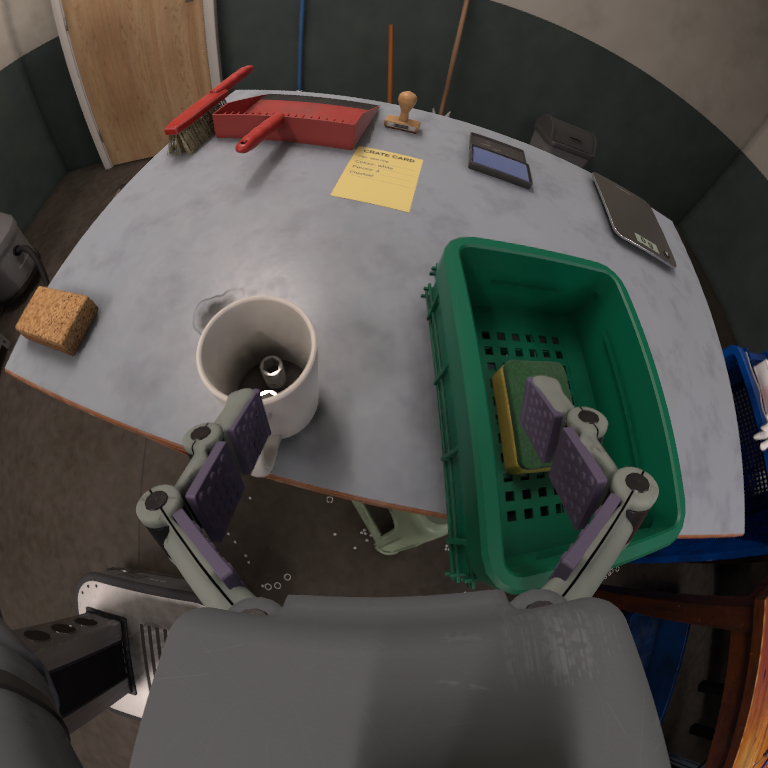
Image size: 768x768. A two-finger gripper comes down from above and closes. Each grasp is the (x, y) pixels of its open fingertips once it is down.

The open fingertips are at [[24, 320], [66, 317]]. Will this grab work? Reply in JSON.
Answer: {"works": false, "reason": "finger_hits_object"}

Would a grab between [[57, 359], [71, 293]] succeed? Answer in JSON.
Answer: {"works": true}

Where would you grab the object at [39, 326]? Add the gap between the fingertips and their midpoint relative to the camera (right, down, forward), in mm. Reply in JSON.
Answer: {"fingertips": [[52, 361], [84, 293]], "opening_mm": 90, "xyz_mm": [-358, -66, 280]}

